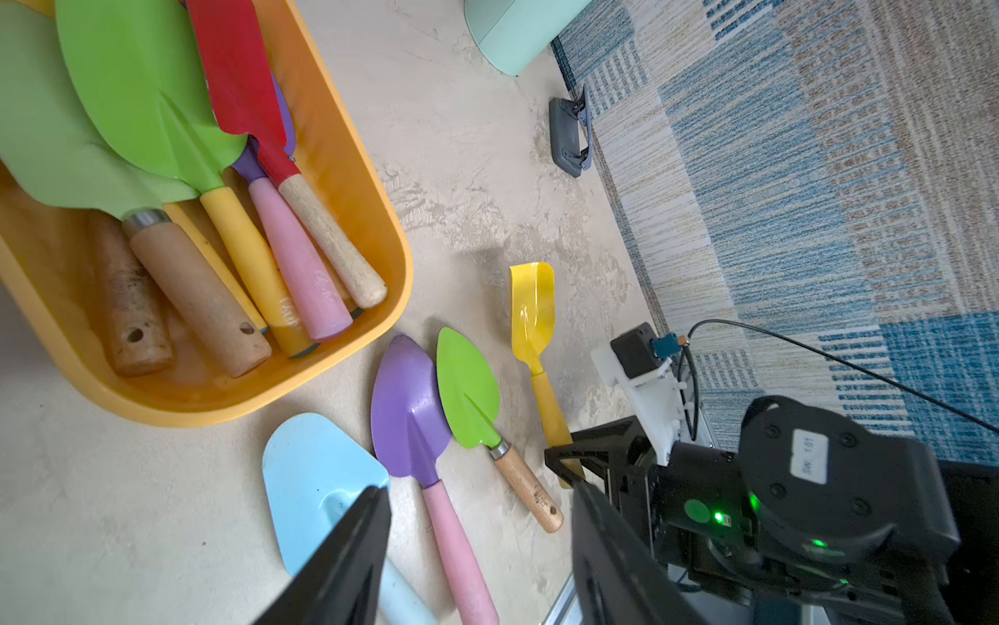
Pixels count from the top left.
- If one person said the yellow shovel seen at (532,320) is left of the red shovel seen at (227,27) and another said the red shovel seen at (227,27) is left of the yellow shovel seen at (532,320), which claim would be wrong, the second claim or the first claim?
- the first claim
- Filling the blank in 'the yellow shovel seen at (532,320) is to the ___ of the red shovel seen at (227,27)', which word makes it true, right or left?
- right
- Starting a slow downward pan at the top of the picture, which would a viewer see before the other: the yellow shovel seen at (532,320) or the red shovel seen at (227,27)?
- the red shovel
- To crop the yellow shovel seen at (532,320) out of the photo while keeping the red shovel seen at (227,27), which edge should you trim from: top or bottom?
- bottom
